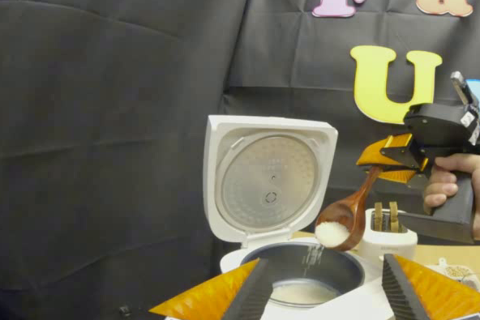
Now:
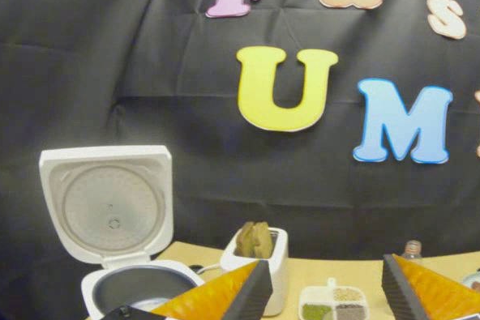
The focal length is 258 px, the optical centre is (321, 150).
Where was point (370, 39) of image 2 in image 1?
[466, 43]
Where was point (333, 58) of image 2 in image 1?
[438, 60]
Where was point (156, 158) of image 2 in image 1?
[326, 131]
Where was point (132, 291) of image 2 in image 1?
[271, 269]
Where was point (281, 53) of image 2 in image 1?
[392, 53]
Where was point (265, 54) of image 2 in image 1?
[377, 53]
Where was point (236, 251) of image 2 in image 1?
[373, 227]
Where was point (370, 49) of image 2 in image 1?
[466, 53]
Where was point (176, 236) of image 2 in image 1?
hidden
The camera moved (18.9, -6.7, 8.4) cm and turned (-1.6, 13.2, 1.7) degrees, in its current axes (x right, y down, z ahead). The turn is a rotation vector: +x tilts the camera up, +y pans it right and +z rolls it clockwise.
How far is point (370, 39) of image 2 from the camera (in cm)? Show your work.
In image 1: (466, 43)
Lens distortion: too large to triangulate
Estimated depth ~ 86.2 cm
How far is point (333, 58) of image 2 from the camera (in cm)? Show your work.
In image 1: (438, 60)
Lens distortion: too large to triangulate
Estimated depth ~ 86.1 cm
